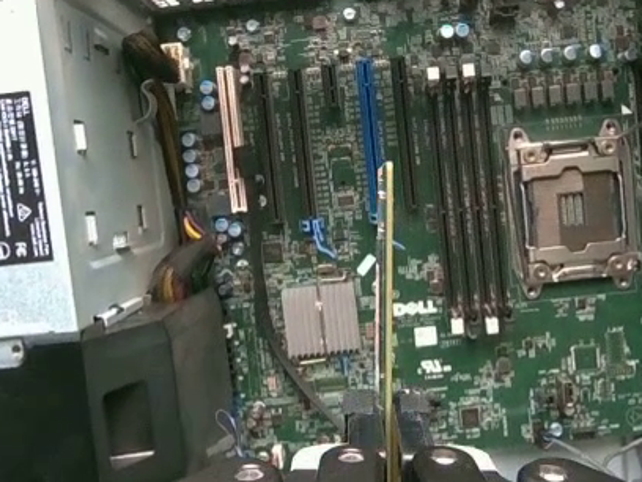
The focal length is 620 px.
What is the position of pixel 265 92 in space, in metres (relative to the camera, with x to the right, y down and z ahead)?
(-0.033, -0.088, 0.365)

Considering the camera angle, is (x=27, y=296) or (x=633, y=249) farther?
(x=633, y=249)

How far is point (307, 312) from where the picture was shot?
1.229 feet

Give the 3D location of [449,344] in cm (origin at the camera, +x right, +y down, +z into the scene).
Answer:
(7.8, 6.3, 37.8)

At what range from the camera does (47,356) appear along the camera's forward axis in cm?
24.2

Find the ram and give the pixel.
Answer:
(391, 303)

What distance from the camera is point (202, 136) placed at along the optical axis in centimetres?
37.5

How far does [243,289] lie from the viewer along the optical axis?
1.260 ft

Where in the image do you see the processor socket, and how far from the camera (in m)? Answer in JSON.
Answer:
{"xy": [571, 208], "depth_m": 0.363}

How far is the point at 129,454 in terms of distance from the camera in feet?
0.852

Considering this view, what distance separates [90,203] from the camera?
26.4 centimetres

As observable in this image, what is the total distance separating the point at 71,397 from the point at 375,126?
21.6 centimetres

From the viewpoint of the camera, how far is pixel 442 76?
0.359m

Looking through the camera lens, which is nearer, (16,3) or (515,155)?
(16,3)

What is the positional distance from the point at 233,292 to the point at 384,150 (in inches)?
4.96

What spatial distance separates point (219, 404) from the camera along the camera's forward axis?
1.089 ft

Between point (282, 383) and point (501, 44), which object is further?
point (282, 383)

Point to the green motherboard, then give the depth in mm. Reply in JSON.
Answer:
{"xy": [477, 366], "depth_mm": 379}

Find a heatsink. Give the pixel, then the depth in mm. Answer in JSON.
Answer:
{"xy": [321, 322], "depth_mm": 374}

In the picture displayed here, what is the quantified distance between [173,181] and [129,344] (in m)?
0.139

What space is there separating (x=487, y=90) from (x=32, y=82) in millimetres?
243
